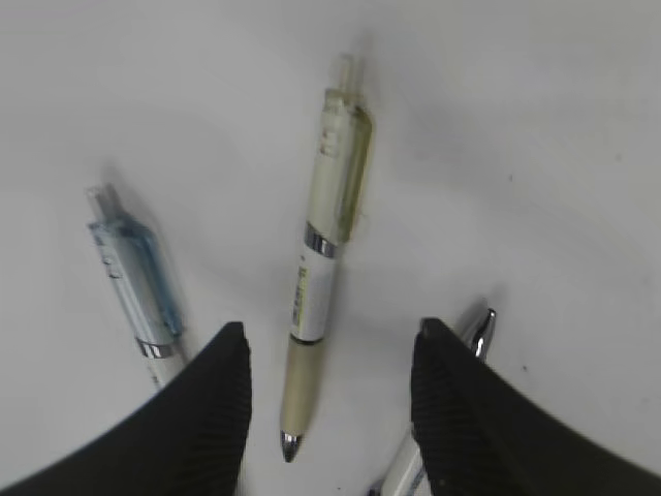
**Question:** What's the along-axis gap between the gripper tips and the beige pen at (321, 278)?
**Answer:** about 4.3 cm

**Question:** Could you work out how far sideways the hand must move to line up with the beige pen at (321, 278)?
**Answer:** left 0.1 cm

